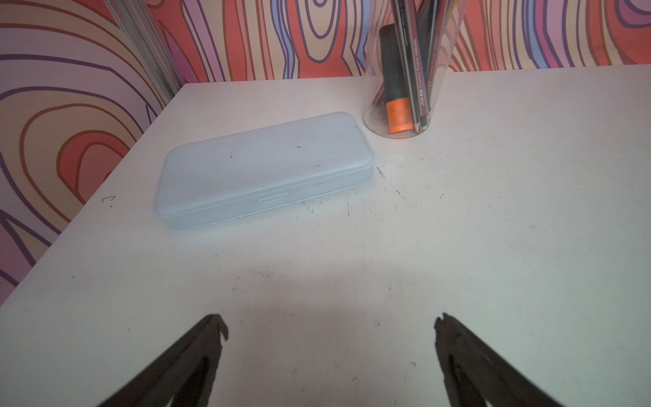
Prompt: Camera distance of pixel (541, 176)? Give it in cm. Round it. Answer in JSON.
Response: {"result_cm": 22}

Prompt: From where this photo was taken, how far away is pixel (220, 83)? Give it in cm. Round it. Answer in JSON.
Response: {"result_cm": 40}

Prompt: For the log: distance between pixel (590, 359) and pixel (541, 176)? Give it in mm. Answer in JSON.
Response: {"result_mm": 152}

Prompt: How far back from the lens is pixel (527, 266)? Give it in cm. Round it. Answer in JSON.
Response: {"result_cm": 17}

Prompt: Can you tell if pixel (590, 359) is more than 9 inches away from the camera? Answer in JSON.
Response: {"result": false}

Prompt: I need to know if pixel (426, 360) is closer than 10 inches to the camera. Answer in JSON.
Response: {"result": true}

